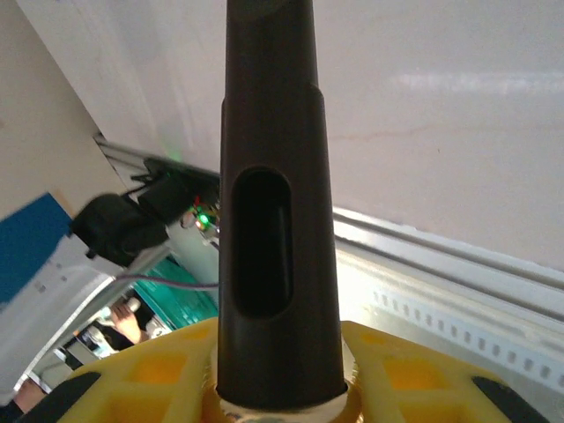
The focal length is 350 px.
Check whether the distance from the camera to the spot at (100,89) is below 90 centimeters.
yes

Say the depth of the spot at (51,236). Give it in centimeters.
That's 66 centimeters.

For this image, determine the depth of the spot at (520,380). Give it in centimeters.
That's 28 centimeters.

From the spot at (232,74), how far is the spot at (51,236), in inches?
~29 inches

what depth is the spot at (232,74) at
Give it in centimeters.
7 centimeters.

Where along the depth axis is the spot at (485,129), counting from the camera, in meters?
About 0.18 meters from the camera.

